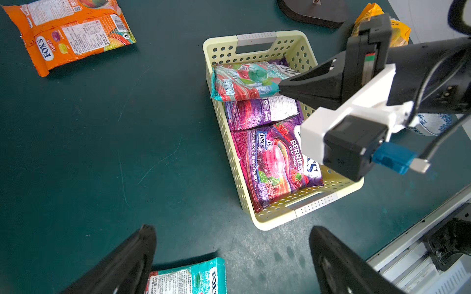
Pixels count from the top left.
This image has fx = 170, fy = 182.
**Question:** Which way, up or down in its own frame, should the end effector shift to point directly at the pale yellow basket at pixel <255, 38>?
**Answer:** up

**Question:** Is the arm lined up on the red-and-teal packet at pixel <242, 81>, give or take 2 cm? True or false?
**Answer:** false

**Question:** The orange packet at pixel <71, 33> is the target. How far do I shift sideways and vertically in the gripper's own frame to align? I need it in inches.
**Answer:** left: 10.8 in / up: 4.6 in

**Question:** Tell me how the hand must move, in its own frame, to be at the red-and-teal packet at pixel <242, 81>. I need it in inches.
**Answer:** right: 0.5 in / up: 2.1 in / forward: 7.6 in

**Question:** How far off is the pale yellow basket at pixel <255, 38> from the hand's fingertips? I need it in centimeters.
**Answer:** 30.5 cm

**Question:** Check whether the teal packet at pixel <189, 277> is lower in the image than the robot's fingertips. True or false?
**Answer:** true

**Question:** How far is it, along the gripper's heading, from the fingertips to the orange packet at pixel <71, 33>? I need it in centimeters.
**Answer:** 26.8 cm

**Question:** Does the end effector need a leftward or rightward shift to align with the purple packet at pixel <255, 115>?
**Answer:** right

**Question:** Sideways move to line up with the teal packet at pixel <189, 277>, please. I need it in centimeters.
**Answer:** left: 6.6 cm

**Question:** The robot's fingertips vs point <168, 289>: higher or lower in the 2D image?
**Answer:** higher

